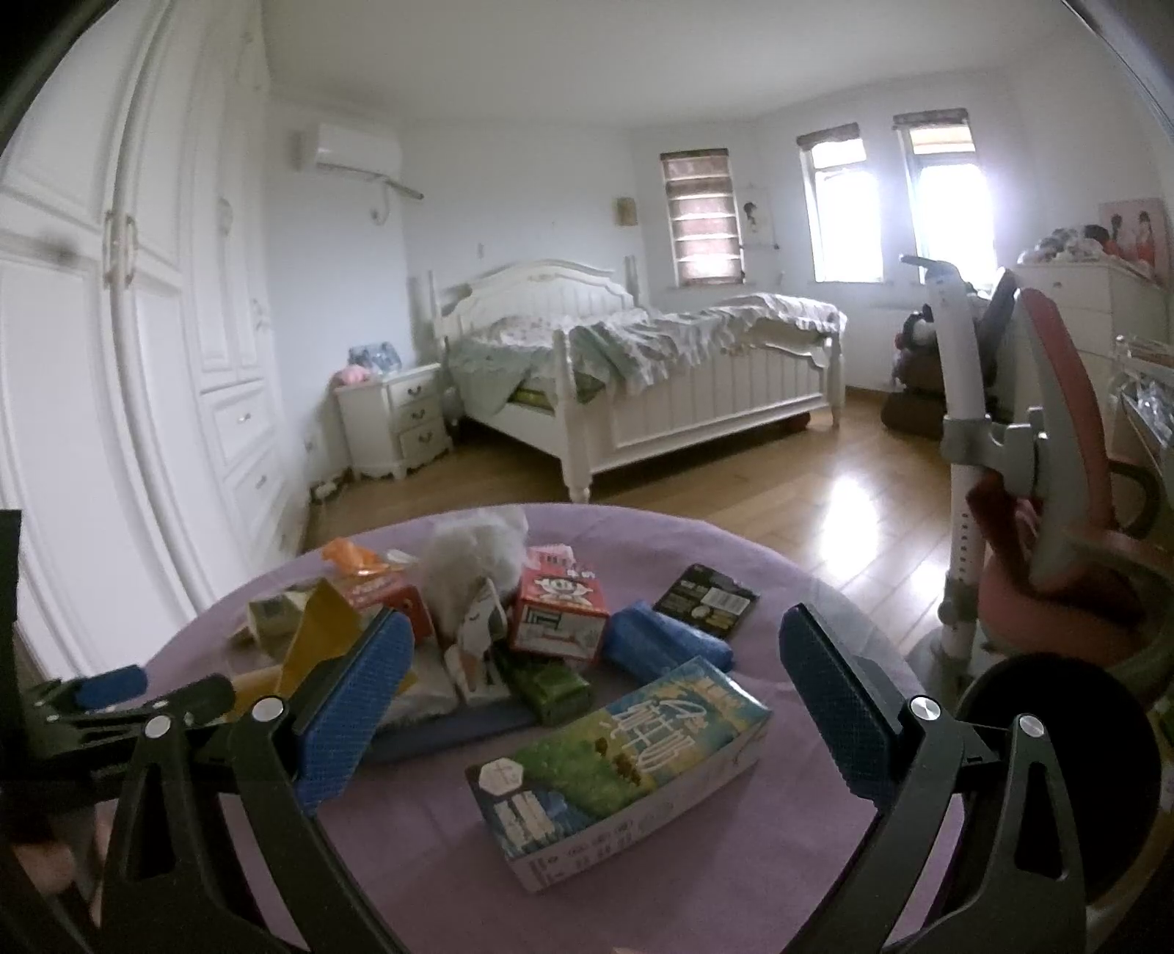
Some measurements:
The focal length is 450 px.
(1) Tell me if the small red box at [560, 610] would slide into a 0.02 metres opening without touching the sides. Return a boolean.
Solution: False
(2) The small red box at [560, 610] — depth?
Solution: 23.2 centimetres
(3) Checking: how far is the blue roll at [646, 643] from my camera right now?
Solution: 23.7 centimetres
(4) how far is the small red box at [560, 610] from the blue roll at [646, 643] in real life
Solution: 5.1 centimetres
